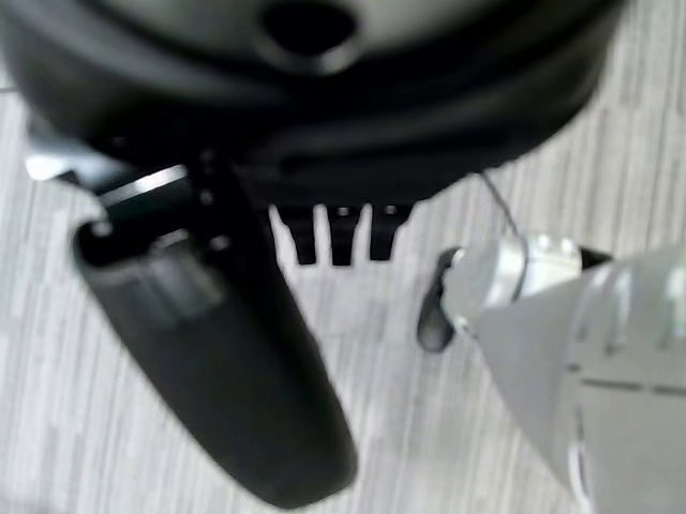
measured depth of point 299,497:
8.8 centimeters
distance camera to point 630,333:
11.2 centimeters
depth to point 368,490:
63.4 centimeters
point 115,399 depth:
67.4 centimeters
